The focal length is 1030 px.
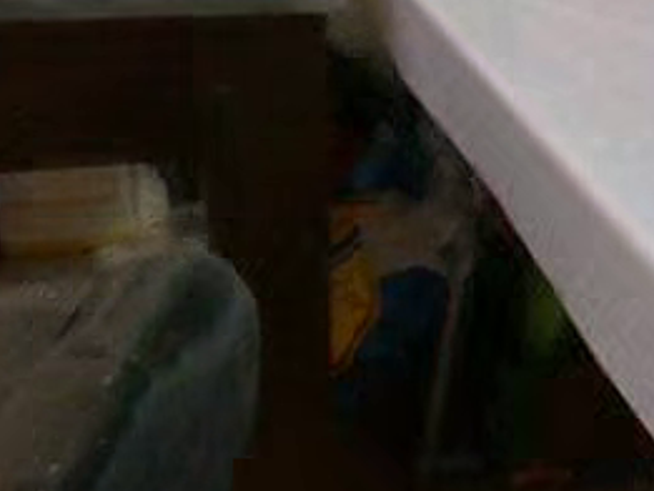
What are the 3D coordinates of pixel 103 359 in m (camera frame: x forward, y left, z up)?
(0.078, 0.016, -0.008)

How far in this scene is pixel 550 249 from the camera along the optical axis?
0.952 feet

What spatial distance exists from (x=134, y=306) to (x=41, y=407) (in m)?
0.015

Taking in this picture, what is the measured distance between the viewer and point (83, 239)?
1.043 m

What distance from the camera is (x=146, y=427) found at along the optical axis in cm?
7.4

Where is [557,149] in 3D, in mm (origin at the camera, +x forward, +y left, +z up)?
(293, -67, 29)

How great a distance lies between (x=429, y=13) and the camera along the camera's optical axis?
1.351 feet

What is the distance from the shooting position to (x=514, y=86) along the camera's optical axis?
1.102 ft

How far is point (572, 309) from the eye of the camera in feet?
0.910

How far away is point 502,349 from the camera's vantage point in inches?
38.06

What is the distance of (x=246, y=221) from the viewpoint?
0.514 meters

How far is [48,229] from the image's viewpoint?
103.2 centimetres

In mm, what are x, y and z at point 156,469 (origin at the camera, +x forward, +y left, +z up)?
(76, 12, -16)
